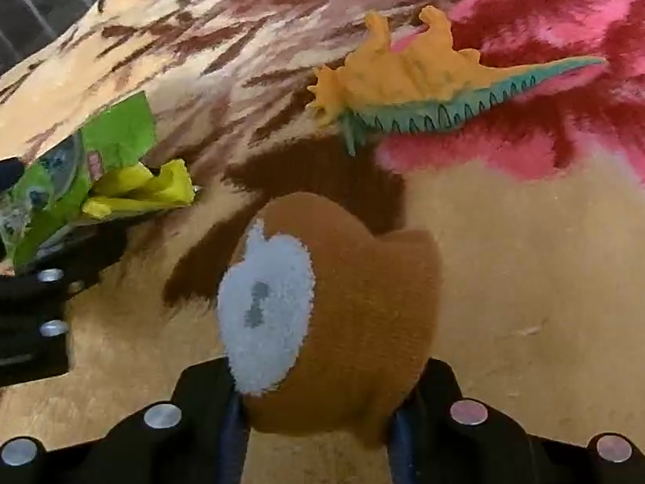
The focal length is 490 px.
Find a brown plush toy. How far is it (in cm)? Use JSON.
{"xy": [338, 331], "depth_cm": 8.2}
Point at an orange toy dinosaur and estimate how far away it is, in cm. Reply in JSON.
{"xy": [424, 91], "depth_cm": 16.9}
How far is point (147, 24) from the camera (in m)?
0.400
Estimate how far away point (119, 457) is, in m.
0.066
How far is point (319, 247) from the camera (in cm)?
8.9
